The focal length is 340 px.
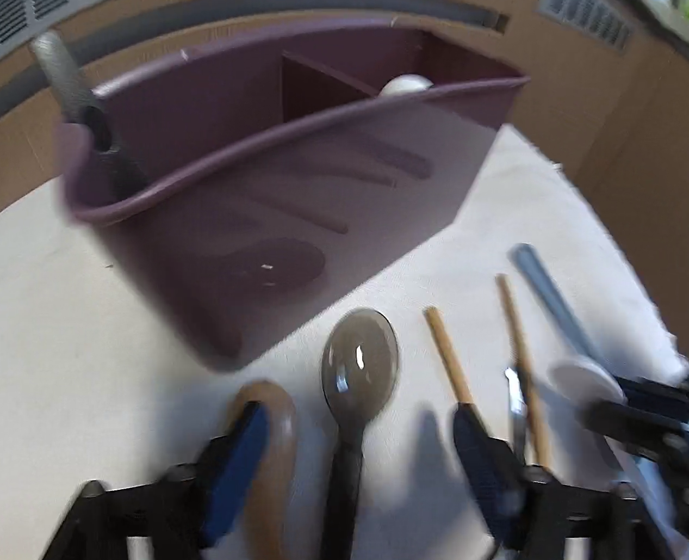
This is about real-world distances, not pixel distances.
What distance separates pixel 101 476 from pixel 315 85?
7.50 inches

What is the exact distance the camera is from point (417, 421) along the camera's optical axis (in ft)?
0.434

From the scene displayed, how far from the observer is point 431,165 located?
0.398ft

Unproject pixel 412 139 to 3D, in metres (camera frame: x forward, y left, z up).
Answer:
(0.099, -0.021, 0.045)

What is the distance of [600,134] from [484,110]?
693 mm

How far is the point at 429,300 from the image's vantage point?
0.168 m

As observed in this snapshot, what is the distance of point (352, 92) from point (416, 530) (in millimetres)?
169

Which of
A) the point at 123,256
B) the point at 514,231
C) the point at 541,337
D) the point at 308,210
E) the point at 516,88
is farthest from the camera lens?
the point at 514,231

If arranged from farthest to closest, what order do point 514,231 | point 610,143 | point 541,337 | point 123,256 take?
point 610,143, point 514,231, point 541,337, point 123,256

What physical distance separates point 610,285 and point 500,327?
0.364ft

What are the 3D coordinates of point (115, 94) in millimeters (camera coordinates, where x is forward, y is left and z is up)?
(85, 81, 69)

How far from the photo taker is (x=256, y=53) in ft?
0.365

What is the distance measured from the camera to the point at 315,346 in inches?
5.87

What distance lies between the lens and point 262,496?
0.105 meters

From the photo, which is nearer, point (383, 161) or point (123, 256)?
point (123, 256)

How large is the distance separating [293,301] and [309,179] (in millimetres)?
58

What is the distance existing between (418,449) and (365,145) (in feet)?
0.385

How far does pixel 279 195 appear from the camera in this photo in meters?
0.081

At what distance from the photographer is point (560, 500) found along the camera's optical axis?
0.055 metres

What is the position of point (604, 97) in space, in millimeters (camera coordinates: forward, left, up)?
(425, -489, 375)

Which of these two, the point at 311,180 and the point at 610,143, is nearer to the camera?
the point at 311,180

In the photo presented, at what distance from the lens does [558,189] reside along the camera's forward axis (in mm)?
237

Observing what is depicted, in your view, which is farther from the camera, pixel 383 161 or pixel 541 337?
pixel 541 337
